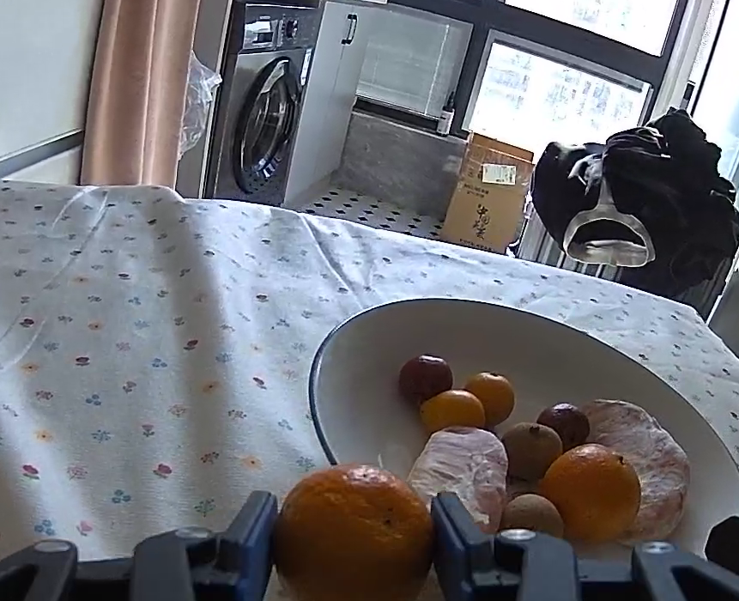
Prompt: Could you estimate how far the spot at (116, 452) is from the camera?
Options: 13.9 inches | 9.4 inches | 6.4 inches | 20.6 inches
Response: 9.4 inches

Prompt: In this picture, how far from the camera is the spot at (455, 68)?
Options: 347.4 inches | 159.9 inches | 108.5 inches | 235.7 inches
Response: 108.5 inches

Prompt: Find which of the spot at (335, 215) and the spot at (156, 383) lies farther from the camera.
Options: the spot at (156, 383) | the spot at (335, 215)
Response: the spot at (335, 215)

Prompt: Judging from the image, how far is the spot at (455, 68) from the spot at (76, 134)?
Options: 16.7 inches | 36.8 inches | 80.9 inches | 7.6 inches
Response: 80.9 inches

